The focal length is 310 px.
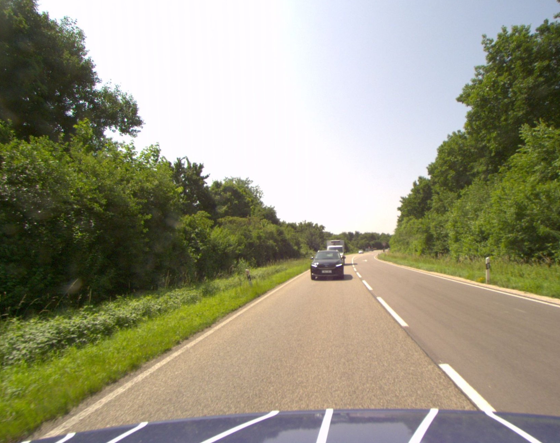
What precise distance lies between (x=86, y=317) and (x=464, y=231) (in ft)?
77.8

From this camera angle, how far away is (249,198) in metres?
54.7

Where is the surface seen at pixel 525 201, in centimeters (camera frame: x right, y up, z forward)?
(1240, 109, 1400)

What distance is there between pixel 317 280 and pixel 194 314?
379 inches

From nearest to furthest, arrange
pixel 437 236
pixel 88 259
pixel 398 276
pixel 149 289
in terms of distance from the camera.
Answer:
pixel 88 259
pixel 149 289
pixel 398 276
pixel 437 236

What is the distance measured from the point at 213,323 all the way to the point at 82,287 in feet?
17.7

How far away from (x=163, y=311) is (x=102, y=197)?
4860mm

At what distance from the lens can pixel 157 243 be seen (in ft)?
49.2

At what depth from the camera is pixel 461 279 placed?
14499 mm

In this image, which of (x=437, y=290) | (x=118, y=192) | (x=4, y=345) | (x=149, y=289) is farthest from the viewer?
(x=149, y=289)

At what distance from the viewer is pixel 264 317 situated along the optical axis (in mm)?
8239

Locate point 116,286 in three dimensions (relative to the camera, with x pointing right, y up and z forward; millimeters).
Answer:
(-6074, -2567, 12787)

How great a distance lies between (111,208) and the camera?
12.0 meters

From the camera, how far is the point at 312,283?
16029mm

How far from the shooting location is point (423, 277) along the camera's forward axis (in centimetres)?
1610

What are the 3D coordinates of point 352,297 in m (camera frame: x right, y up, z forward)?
(2.65, -2.72, 10.59)

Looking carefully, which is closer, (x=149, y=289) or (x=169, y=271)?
(x=149, y=289)

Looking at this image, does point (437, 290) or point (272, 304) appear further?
point (437, 290)

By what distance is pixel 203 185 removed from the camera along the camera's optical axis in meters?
35.4

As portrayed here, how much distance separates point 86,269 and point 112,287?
2.00m

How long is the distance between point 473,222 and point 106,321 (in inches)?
978

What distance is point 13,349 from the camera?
18.6 ft

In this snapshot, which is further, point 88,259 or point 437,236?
point 437,236
